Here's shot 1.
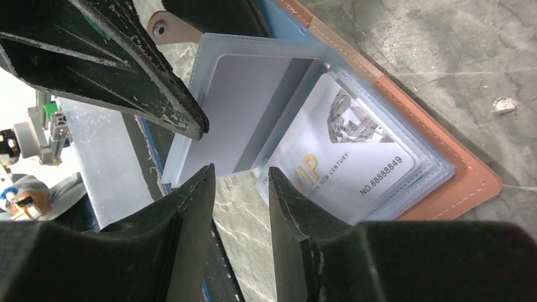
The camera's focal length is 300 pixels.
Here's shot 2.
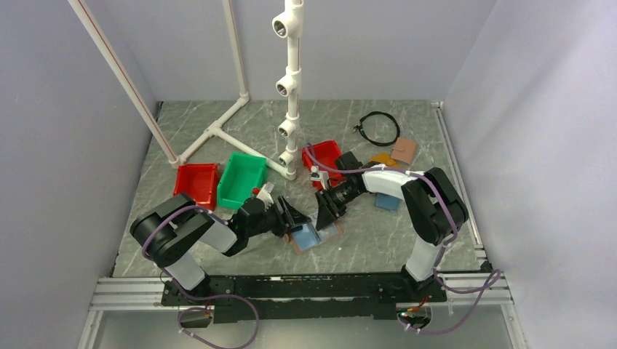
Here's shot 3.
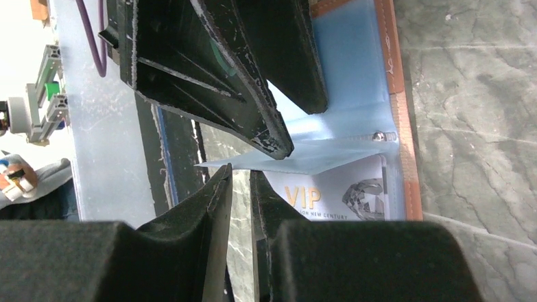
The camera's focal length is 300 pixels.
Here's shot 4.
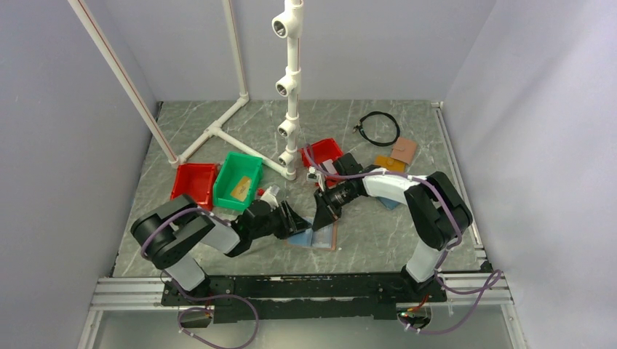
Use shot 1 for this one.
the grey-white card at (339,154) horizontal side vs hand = Right
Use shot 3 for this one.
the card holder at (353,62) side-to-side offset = Right by 6.0 cm
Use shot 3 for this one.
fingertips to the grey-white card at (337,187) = 6.2 cm
